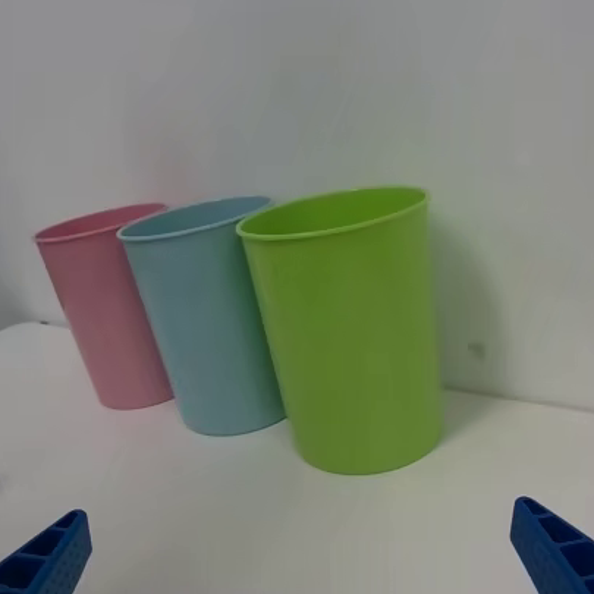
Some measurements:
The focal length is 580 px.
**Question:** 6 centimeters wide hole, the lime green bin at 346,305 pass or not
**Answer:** No.

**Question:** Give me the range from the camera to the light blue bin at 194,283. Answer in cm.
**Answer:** About 53.9 centimeters.

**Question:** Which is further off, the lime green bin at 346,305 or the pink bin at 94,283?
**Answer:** The pink bin.

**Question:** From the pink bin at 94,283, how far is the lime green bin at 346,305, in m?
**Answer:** About 0.335 meters.

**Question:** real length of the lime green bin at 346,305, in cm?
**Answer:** About 26.6 centimeters.

